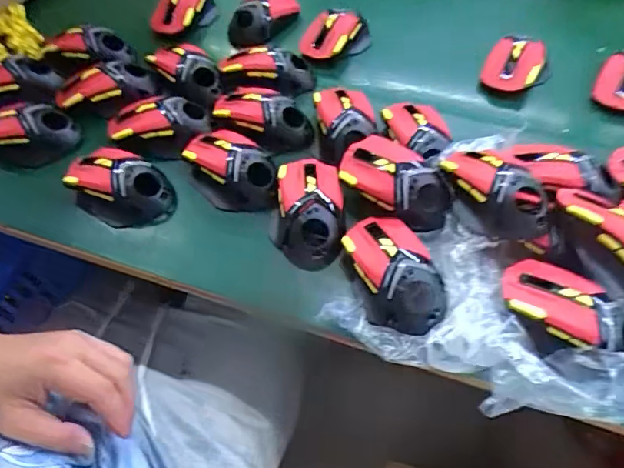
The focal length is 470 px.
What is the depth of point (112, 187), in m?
0.484
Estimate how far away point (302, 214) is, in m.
0.455
